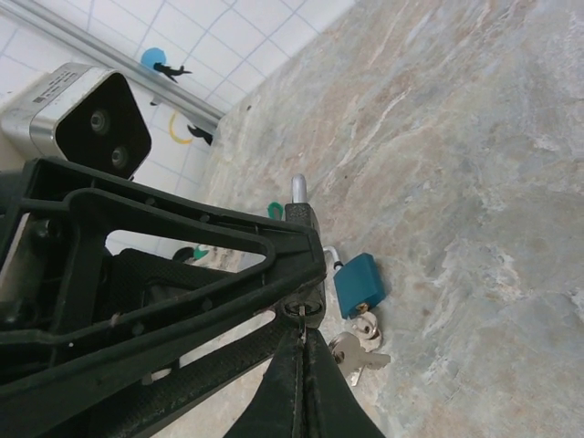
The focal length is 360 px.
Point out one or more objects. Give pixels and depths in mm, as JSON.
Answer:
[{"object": "key", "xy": [301, 311], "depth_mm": 108}, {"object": "blue padlock", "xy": [358, 284], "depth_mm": 249}]

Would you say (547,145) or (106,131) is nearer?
(106,131)

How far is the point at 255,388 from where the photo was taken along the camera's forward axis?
31.9cm

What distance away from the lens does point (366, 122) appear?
0.337 metres

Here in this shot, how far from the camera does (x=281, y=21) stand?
55.0 cm

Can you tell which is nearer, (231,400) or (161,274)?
(161,274)

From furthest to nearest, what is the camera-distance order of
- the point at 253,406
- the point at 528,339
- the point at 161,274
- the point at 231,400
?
1. the point at 231,400
2. the point at 528,339
3. the point at 161,274
4. the point at 253,406

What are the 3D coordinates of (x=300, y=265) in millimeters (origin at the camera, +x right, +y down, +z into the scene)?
(1, 12, 93)

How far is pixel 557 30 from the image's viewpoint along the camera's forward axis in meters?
0.216

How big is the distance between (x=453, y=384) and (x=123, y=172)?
0.633 feet

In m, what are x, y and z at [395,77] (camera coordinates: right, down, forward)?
(0.092, -0.131, 0.328)

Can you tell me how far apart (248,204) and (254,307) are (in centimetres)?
40.0

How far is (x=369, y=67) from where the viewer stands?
0.370 meters

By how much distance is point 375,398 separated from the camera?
0.221 meters

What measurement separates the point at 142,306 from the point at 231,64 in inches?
24.54

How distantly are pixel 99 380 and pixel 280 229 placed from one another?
5.4 cm

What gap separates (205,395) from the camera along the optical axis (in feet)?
0.364

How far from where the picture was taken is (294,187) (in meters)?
0.121
